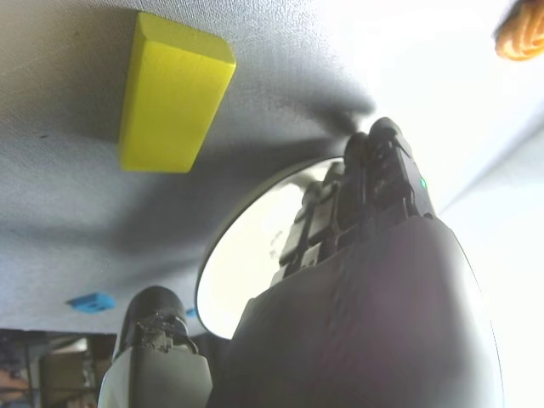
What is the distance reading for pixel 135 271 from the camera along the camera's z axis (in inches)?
9.12

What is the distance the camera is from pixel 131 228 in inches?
6.92

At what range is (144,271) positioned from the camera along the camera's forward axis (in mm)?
236

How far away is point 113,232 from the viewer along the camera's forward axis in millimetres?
174

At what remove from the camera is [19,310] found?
0.23 meters

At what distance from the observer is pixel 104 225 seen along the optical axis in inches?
6.47

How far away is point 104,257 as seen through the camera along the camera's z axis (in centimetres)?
19.9

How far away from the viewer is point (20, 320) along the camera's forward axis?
0.25 meters

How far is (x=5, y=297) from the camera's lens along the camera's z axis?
0.670ft
